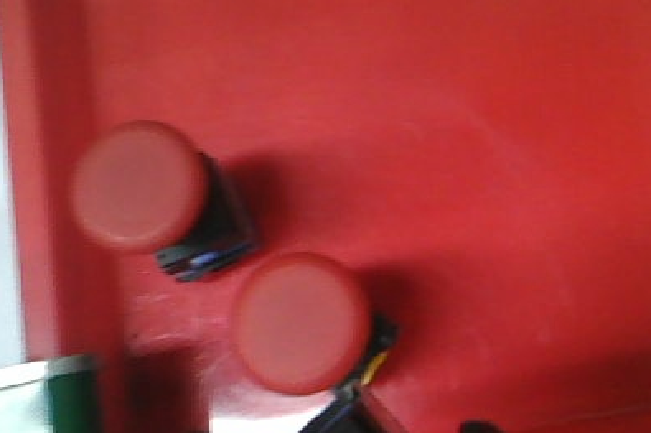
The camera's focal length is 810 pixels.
[INFO] the red button seen at (139, 190) width (real): 0.039m
